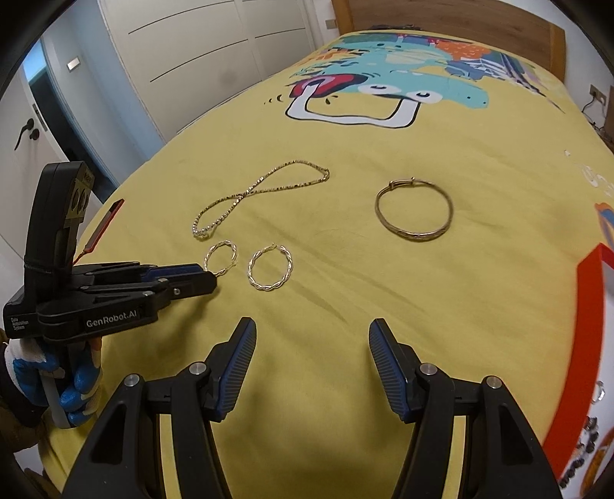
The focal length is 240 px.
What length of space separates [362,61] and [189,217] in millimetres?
751

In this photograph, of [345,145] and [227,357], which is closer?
[227,357]

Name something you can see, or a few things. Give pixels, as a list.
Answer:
- bangle (413, 215)
- red phone (104, 225)

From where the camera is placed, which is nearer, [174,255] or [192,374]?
[192,374]

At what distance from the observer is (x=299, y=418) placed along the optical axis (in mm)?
124

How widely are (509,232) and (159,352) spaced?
321 millimetres

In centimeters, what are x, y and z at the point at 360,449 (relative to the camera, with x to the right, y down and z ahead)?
(2.8, 10.9, 10.3)

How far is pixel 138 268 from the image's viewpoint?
0.162 m

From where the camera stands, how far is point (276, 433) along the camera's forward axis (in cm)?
12.1

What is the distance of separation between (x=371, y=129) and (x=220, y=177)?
0.687ft

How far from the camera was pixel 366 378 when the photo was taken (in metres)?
0.128

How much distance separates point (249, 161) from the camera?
11.43 inches

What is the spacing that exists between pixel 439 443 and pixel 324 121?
366 mm

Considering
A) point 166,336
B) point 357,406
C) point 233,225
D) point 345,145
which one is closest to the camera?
point 357,406

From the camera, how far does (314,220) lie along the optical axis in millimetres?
201

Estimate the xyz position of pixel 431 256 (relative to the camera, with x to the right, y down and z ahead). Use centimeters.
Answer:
(8.7, -0.4, 15.8)

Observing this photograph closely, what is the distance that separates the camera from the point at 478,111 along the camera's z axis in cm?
26.1

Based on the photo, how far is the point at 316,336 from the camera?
151 mm
